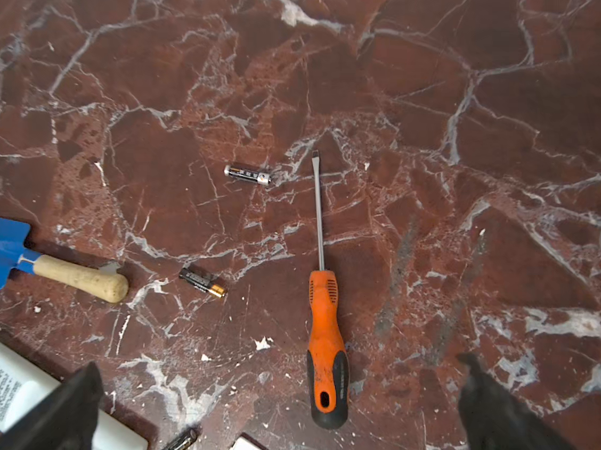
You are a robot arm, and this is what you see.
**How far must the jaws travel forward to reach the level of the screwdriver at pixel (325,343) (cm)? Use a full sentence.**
The along-axis distance from the fingertips to the screwdriver at pixel (325,343) works out to 12.3cm.

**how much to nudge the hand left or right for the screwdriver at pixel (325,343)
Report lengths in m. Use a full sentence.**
For the fingers to line up with the screwdriver at pixel (325,343), the hand should shift 0.039m to the right.

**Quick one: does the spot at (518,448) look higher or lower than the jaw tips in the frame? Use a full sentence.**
In the frame, the spot at (518,448) appears lower than the jaw tips.

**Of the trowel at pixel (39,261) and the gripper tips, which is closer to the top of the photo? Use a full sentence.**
The trowel at pixel (39,261) is closer to the top edge than the gripper tips.

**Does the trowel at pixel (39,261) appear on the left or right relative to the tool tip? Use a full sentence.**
Horizontally, the trowel at pixel (39,261) is offset from the gripper to the left.

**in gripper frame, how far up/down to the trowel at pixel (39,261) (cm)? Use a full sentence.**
The gripper's vertical error to the trowel at pixel (39,261), expressed in its own frame, is 12.3cm down.

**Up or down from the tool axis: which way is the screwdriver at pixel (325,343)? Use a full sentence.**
To aim directly at the screwdriver at pixel (325,343), the end effector must shift, in its own frame, down.

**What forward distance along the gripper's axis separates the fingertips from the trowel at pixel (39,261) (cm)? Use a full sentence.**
The remaining forward travel before the fingers are even with the trowel at pixel (39,261) is 20.5cm.

